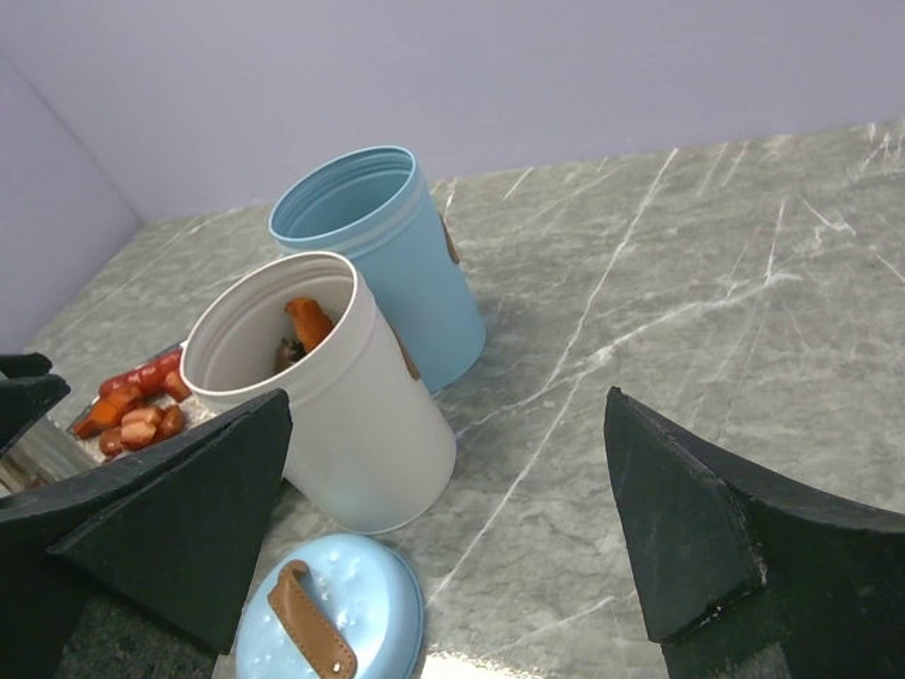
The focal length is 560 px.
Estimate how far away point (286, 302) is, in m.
0.35
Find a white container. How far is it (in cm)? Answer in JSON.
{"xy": [372, 446], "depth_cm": 31.1}
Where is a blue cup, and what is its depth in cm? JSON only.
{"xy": [359, 187], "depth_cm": 42.0}
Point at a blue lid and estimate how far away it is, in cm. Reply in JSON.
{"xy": [359, 583], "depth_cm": 31.1}
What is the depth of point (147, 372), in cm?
51.2
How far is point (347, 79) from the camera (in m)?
0.61
